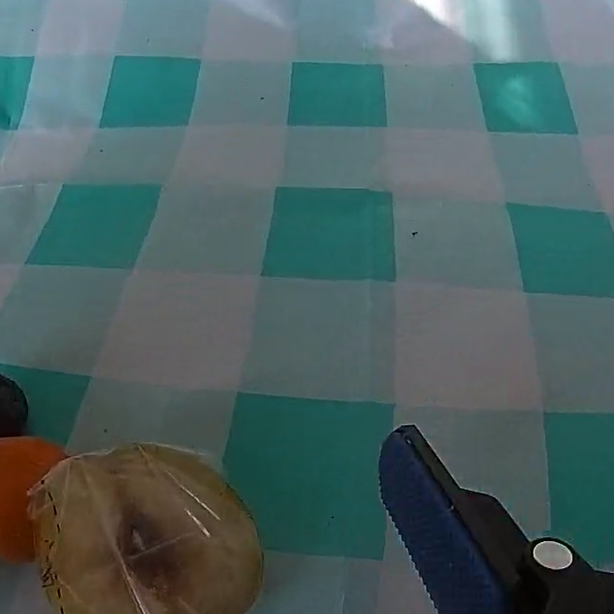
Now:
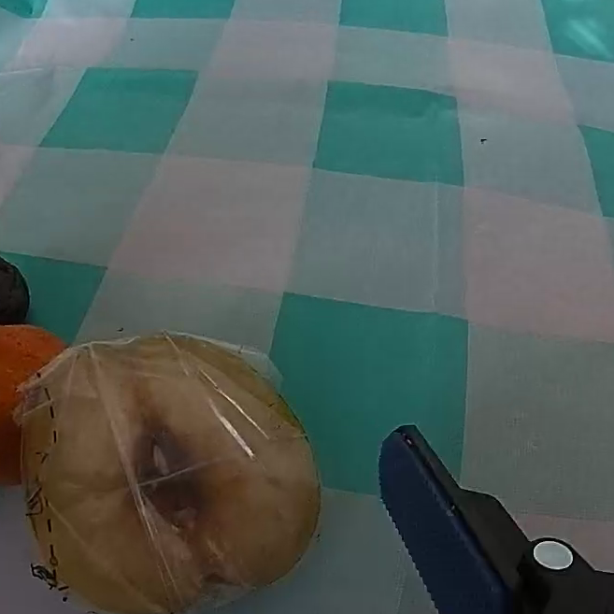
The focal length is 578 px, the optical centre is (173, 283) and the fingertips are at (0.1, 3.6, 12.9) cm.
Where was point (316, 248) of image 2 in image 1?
[265, 350]
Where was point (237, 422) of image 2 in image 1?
[195, 509]
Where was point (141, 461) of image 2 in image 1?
[123, 541]
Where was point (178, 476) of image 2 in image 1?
[153, 551]
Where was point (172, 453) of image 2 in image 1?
[147, 534]
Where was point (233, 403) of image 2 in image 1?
[191, 494]
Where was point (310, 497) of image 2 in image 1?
[256, 561]
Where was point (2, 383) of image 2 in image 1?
[14, 487]
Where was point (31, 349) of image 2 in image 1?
[34, 457]
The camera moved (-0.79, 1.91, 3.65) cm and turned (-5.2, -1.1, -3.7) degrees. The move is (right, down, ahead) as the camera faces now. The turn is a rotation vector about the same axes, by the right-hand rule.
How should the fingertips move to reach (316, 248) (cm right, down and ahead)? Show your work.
Same point in image 1: (265, 350)
Lens distortion: small
Corrected for the turn = (265, 350) rotated by (5.2, 1.1, 3.7) degrees = (273, 304)
Disparity in y = 304 - 248 = 56 px
Pixels from centre = 304 - 283 = 21 px
Depth = (focal length * move down - pixels from centre * move ahead) / disparity = (578 * 1.91 - 21 * 3.65) / 56 = (1103.98 - 76.65) / 56 = 1027.33 / 56 = 18.3 cm
Right of the camera = (x - centre x) * depth / focal length = (316 - 173) * 18.3 / 578 = 4.5 cm
Down from the camera = (y - centre y) * depth / focal length = (248 - 283) * 18.3 / 578 = -1.1 cm
From the fingertips = (right, down, depth) - fingertips = (4.5, -1.1, 18.3) - (0.1, 3.6, 12.9) = (4.4, -4.7, 5.4) cm
Between the fingers? no
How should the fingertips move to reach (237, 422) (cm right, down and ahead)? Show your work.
Same point in image 1: (195, 509)
Lens distortion: large, but it has little effect on this depth
Corrected for the turn = (195, 509) rotated by (5.2, 1.1, 3.7) degrees = (193, 452)
Disparity in x = 193 - 237 = -44 px
Pixels from centre = 193 - 173 = 20 px
Depth = (focal length * move right - pixels from centre * move ahead) / disparity = (578 * (-0.79) - 20 * 3.65) / (-44) = (-456.62 - 73) / (-44) = -529.62 / (-44) = 12.0 cm
Right of the camera = (x - centre x) * depth / focal length = (237 - 173) * 12.0 / 578 = 1.3 cm
Down from the camera = (y - centre y) * depth / focal length = (422 - 283) * 12.0 / 578 = 2.9 cm
From the fingertips = (right, down, depth) - fingertips = (1.3, 2.9, 12.0) - (0.1, 3.6, 12.9) = (1.2, -0.7, -0.9) cm
Between the fingers? yes
